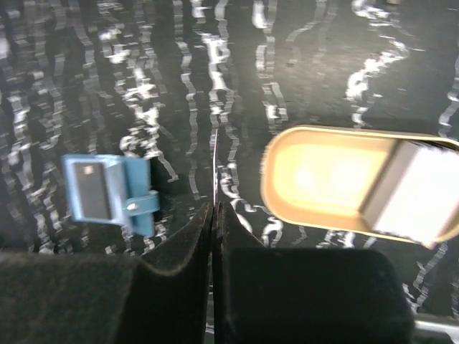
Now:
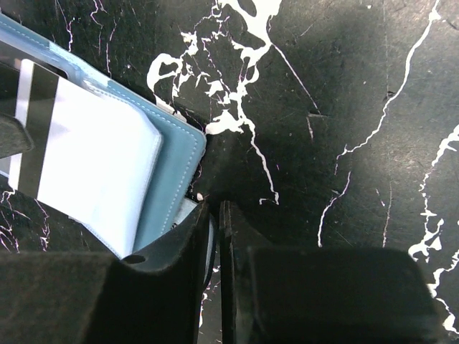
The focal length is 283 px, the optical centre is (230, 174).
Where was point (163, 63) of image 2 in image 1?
[124, 139]
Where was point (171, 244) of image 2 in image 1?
on the gripper
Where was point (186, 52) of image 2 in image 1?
[132, 134]
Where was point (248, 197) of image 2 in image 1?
[165, 181]
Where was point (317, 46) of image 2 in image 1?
[169, 124]
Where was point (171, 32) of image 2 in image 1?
[126, 129]
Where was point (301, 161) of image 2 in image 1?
[177, 161]
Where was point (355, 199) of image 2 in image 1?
[198, 169]
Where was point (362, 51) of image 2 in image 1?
[181, 122]
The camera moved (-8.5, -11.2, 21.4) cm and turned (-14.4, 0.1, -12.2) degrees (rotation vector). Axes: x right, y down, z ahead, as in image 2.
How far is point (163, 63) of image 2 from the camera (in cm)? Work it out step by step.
In image 1: (124, 139)
Lens distortion: small
With the camera's turn undone = (124, 139) rotated by (14.4, -0.1, 12.2) degrees = (134, 39)
Shift in x = 134 − 163 = -29 px
Pixels from centre = 134 − 230 = -96 px
Depth = (focal length × move right − pixels from centre × move ahead) / shift = (283 × (-8.5) − (-96) × 21.4) / (-29) = (-2405.5 − (-2054.4)) / (-29) = -351.1 / (-29) = 12.1 cm
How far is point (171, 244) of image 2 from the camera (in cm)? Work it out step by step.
In image 1: it moves with the camera, so can't triangulate
Estimated depth ≈ 8.8 cm
